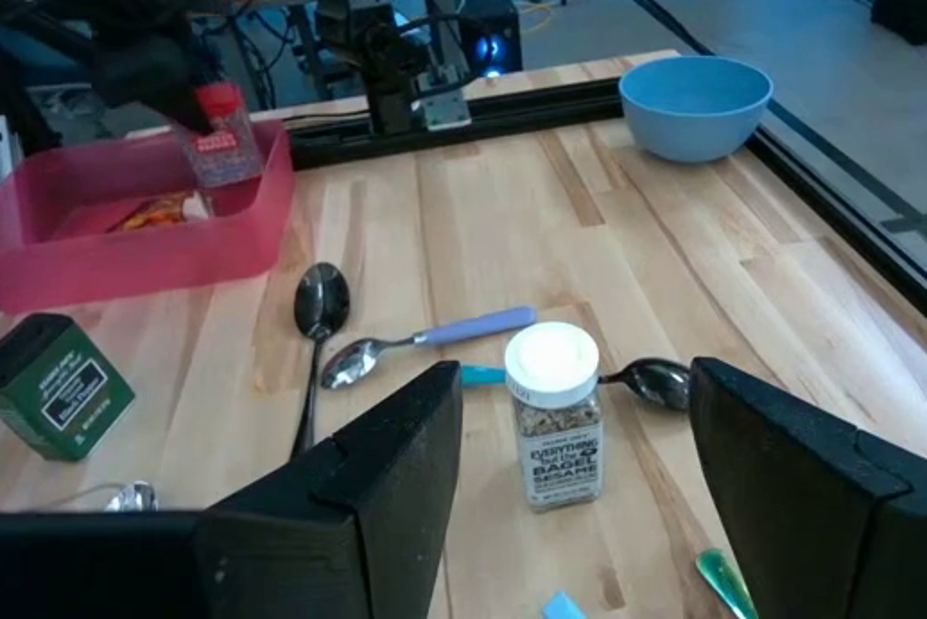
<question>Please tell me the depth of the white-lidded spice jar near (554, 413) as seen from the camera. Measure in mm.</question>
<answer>275 millimetres</answer>
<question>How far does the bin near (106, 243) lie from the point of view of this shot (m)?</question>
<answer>0.459 metres</answer>
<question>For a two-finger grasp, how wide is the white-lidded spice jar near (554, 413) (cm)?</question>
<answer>4.2 centimetres</answer>
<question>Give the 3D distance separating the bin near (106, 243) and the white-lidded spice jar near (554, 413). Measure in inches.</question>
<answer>16.0 inches</answer>
